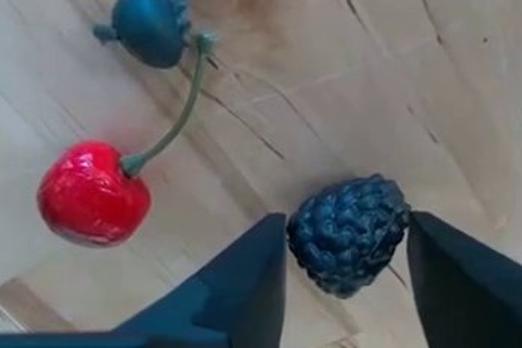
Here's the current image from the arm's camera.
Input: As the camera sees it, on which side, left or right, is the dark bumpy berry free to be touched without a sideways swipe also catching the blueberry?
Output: Right.
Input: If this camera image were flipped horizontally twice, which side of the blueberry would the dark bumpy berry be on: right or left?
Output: Right.
